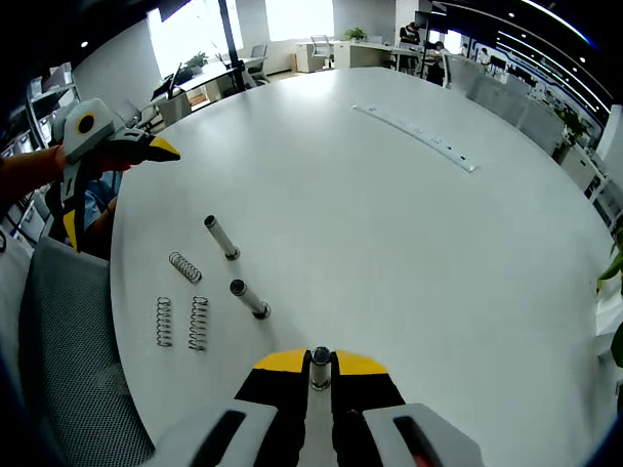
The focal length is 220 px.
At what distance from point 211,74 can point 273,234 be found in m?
0.904

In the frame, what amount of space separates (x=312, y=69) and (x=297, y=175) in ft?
14.890

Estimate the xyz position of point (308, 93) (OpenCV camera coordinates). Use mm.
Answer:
(-9, -399, 527)

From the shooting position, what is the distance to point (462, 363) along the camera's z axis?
0.135 meters

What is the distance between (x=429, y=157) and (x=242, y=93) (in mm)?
640

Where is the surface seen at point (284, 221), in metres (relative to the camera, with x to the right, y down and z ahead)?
(-0.031, -0.013, 0.245)

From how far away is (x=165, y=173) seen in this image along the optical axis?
350 millimetres

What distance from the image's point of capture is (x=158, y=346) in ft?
0.534

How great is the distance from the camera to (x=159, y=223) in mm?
266

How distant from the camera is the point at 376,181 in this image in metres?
0.276

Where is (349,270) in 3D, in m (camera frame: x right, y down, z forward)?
(0.037, 0.035, 0.203)

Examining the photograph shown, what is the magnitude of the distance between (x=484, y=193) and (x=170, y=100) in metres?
2.273

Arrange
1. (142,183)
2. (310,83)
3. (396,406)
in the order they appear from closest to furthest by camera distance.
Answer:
(396,406) < (142,183) < (310,83)

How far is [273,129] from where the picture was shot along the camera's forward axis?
391mm

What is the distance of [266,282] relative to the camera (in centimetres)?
20.2

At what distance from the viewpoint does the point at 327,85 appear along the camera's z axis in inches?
22.63

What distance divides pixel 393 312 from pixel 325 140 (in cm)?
29.1

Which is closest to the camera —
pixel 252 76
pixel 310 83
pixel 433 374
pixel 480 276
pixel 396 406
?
pixel 396 406

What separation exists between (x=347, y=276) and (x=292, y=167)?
18.4 cm

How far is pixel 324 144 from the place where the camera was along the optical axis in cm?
33.9

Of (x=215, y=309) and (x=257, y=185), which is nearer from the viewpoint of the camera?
(x=215, y=309)

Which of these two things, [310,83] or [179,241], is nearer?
[179,241]

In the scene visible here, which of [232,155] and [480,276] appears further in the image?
[232,155]
